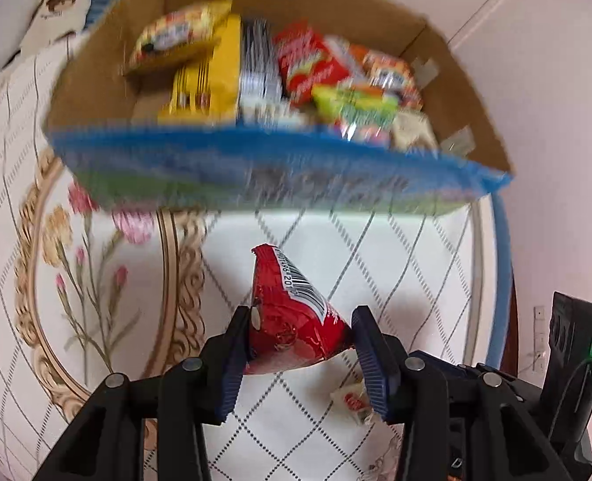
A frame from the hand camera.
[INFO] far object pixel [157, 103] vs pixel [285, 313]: pixel [157, 103]
